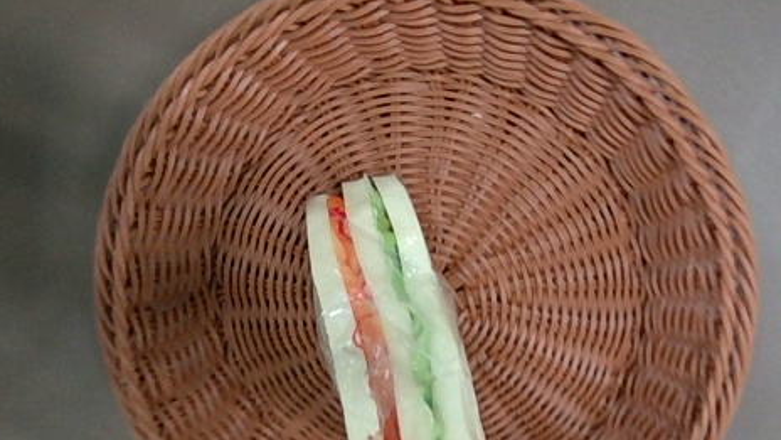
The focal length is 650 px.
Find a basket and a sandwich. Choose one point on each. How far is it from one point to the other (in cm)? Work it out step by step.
Basket: pixel (174, 213), depth ~ 30.3 cm
Sandwich: pixel (394, 364), depth ~ 24.8 cm
Gap across the image ~ 12.6 cm
Depth gap = 30.3 - 24.8 = 5.5 cm
Total distance = sqrt(gap across the image**2 + depth gap**2) = sqrt(12.6**2 + 5.5**2) = 13.7 cm
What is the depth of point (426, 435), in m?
0.23
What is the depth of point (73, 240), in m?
0.34
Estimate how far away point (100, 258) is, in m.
0.29
